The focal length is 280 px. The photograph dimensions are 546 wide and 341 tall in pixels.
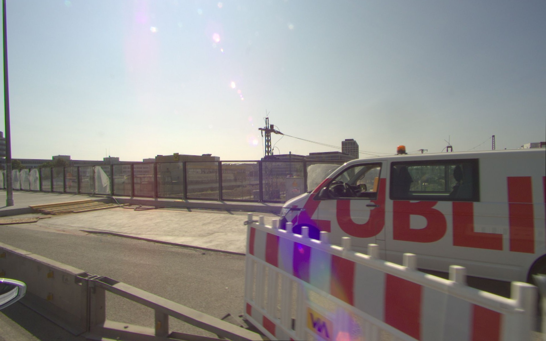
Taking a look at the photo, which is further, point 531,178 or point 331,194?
point 331,194

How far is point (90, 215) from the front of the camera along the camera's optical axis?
11.2 m

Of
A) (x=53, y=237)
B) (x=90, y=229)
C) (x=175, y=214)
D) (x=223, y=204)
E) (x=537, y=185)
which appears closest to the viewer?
(x=537, y=185)

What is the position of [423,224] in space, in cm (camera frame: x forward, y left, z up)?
(400, -216, -68)

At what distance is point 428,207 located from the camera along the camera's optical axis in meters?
4.03

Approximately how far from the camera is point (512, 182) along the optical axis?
11.8 feet

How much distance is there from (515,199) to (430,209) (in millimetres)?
948

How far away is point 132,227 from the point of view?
343 inches

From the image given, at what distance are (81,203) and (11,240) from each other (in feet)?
25.7

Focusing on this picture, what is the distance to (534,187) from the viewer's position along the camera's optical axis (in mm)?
3444

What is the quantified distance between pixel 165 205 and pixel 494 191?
41.5 ft

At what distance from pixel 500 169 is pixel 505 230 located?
75 centimetres

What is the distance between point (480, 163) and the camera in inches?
147

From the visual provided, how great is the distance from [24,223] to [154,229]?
520 cm

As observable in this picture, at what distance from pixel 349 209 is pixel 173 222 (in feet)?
22.5

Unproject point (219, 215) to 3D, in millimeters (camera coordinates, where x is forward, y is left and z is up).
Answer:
(10818, 2079, -1492)

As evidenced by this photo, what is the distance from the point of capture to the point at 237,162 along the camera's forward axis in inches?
506

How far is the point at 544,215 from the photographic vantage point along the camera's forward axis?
3346mm

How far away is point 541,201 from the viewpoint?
3398mm

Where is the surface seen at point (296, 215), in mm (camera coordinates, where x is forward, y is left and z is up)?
(5129, -422, -706)

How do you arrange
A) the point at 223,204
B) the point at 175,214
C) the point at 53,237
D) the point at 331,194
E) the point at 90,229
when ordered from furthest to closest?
the point at 223,204, the point at 175,214, the point at 90,229, the point at 53,237, the point at 331,194

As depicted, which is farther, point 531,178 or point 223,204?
point 223,204
